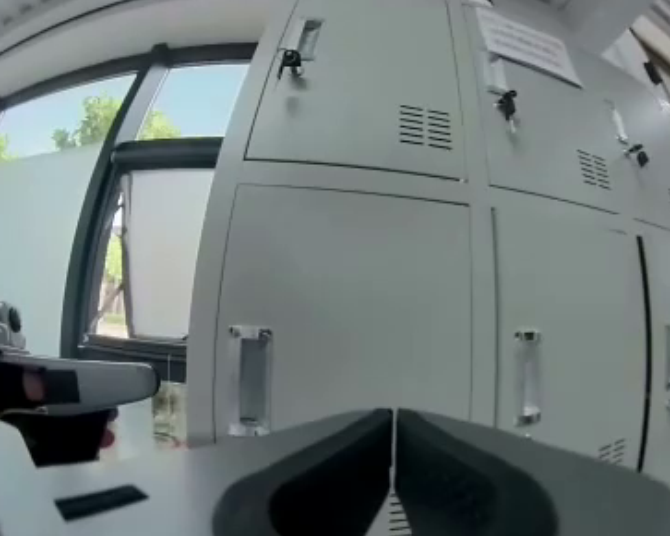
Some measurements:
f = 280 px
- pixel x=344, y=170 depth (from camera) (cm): 30.1
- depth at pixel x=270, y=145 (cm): 30.8
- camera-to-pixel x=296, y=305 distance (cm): 27.1
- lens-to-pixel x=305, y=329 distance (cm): 26.6
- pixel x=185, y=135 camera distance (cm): 122.8
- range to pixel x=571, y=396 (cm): 24.2
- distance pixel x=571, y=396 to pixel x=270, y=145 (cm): 46.7
